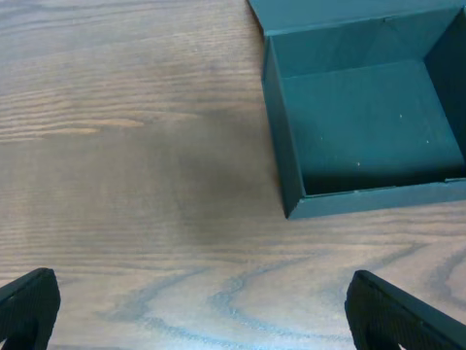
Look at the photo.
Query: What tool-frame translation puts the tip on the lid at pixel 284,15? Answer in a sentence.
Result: The arm brings its fingertips to the lid at pixel 284,15 by translating the gripper 4.5 in to the right, 3.2 in up and 15.8 in forward.
